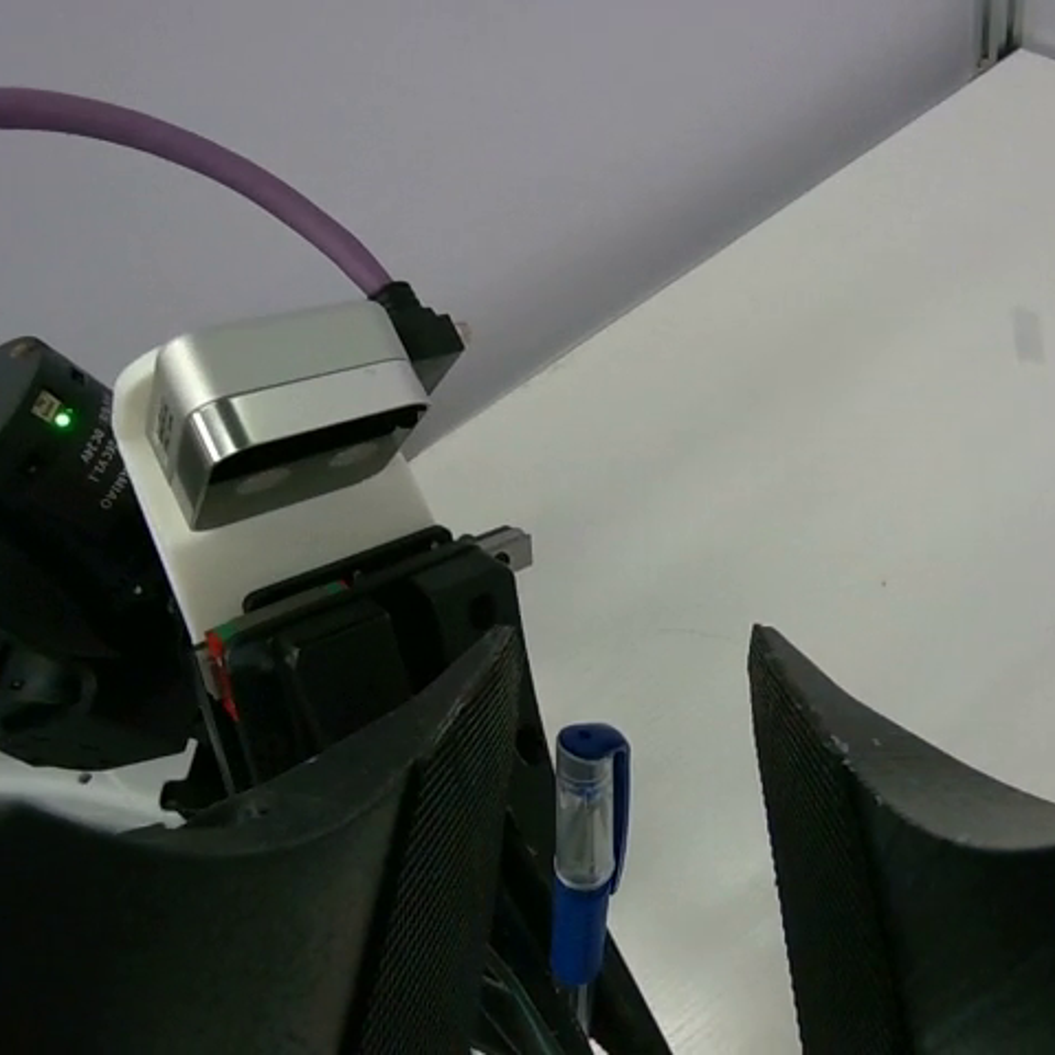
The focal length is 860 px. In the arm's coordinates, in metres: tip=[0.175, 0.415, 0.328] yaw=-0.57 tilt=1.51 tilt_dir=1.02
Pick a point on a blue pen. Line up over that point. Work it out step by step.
Blue pen: pixel (592, 752)
Where the gripper would land: (822, 966)
Error right in the picture ≈ -0.005 m
Error up in the picture ≈ -0.018 m (measured parallel to the ground, though from here the point appears above the landing spot)
Picture right, in the arm's axes = (cos(yaw), sin(yaw)) = (cos(-0.57), sin(-0.57)) = (0.842, -0.540)
Picture up, in the arm's axes = (-sin(yaw), cos(yaw)) = (0.540, 0.842)
Move = error right × picture right + error up × picture up = -0.005 × (0.842, -0.540) + (-0.018) × (0.540, 0.842) = (-0.014, -0.012) m
Goal = tip + move = (0.175, 0.415) + (-0.014, -0.012) = (0.161, 0.403) m
Distance to move = √((-0.014)² + (-0.012)²) = 0.018 m
Lined up before moving (within 0.02 m)? 0.018 < 0.02, so yes
